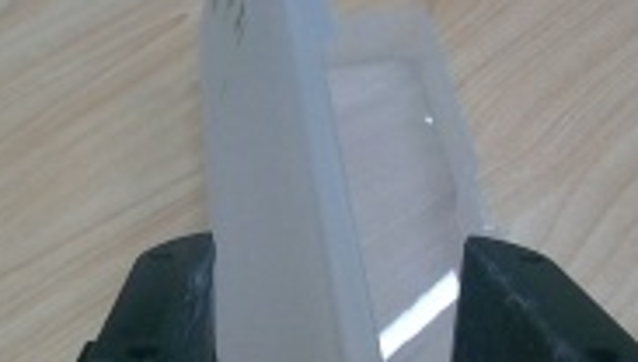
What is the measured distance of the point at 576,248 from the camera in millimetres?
219

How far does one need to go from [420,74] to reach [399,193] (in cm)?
5.4

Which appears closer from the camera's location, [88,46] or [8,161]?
[8,161]

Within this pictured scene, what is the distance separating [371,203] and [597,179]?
6.9cm

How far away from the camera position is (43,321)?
0.687 ft

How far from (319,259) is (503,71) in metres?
0.184

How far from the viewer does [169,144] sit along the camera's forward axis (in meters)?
0.254

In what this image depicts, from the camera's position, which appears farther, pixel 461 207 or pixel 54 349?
pixel 461 207

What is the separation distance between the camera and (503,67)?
271mm

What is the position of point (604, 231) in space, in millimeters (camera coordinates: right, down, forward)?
(82, 15, 222)

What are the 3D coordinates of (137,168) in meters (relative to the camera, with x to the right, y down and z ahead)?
(-0.060, -0.004, 0.248)

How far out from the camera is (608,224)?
224 mm

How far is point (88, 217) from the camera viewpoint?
0.771 feet

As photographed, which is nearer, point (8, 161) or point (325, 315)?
point (325, 315)

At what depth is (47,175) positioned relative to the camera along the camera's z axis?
0.247m

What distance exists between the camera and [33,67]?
0.285m

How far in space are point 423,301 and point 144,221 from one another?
0.089 meters
